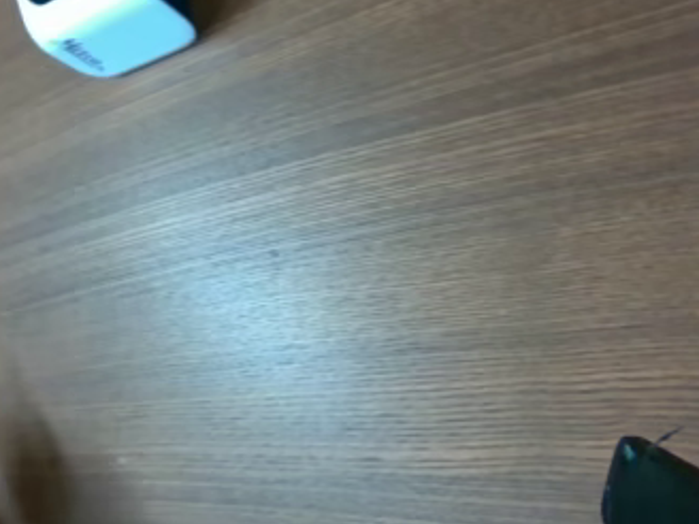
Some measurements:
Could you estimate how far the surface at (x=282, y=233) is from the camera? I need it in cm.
~35.1 cm

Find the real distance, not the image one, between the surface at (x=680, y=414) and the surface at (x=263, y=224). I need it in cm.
~20.0 cm

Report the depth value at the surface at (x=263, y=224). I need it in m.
~0.356 m

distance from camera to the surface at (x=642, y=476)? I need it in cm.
~9.2 cm

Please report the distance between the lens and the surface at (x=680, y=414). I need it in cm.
~26.7 cm

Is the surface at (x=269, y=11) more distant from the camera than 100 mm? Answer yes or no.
yes

